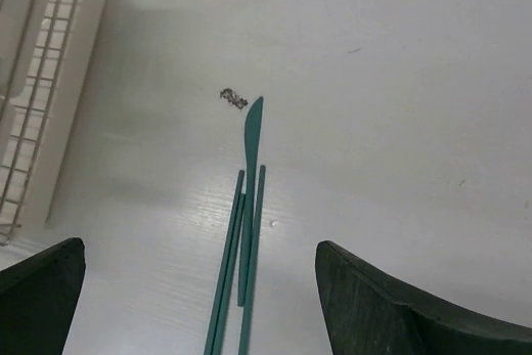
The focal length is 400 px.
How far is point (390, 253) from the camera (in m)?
0.327
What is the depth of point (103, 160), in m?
0.410
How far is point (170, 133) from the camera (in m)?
0.393
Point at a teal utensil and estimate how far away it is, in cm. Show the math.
Position in the image: (253, 121)
Endpoints: (238, 305), (255, 101)
Span in pixels = sqrt((255 - 238)**2 + (305 - 101)**2) = 205 px
Physical span ~ 18.6 cm
Depth = focal length * physical span / span in pixels = 400 * 18.6 / 205 = 36.3 cm
